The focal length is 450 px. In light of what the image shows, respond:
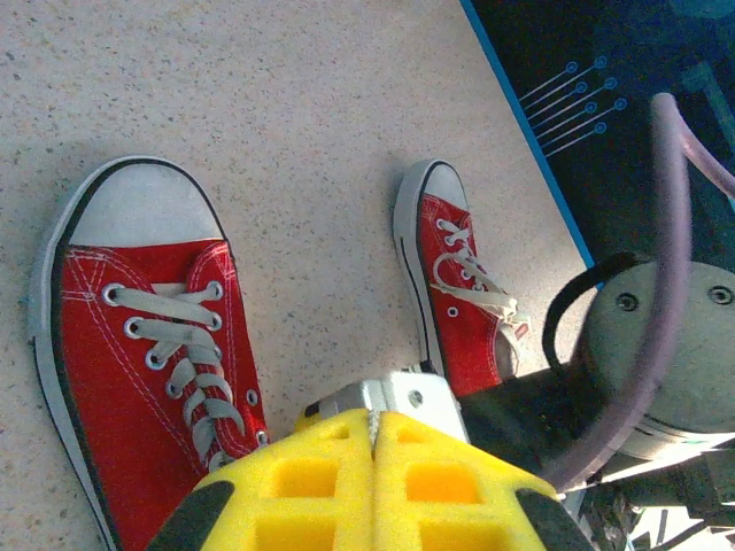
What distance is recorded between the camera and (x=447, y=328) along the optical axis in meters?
0.347

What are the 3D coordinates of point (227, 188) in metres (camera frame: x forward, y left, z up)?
(0.290, 0.091, 0.056)

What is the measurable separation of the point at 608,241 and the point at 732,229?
16.7 centimetres

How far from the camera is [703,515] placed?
1.445 ft

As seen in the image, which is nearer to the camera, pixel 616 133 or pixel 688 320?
pixel 688 320

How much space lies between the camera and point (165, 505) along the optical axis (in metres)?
0.176

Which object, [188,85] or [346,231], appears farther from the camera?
[346,231]

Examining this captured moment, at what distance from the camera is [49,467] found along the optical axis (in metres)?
0.182

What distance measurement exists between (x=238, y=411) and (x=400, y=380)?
0.073 meters

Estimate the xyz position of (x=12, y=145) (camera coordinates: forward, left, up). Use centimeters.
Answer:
(21.2, 17.0, 6.2)

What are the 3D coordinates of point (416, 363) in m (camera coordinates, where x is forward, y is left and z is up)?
(0.360, -0.039, -0.071)

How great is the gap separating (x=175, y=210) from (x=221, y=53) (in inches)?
6.90

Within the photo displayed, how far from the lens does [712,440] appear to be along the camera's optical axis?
13.2 cm

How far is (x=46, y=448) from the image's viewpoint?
0.184 m

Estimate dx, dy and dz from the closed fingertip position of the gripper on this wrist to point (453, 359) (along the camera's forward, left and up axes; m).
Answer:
(0.245, -0.063, -0.030)

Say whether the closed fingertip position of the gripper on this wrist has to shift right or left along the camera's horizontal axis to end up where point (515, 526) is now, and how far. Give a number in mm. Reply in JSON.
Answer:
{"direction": "right", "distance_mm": 17}

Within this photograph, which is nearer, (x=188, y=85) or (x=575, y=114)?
(x=188, y=85)

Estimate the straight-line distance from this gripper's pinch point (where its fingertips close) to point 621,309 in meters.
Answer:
0.104

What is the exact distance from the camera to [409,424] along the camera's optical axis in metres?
0.083

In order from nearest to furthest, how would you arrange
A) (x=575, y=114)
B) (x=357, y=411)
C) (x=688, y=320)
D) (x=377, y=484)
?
(x=377, y=484) < (x=357, y=411) < (x=688, y=320) < (x=575, y=114)

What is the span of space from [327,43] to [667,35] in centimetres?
54.2

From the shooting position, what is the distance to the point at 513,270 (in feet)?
1.759

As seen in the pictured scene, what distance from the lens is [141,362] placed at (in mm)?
190

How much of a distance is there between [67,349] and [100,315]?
0.058 feet

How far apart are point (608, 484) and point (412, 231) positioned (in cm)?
38.4

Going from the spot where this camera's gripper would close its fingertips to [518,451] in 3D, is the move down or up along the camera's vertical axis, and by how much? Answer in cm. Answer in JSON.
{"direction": "down", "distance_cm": 4.3}

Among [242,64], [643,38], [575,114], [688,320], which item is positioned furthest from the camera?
[575,114]
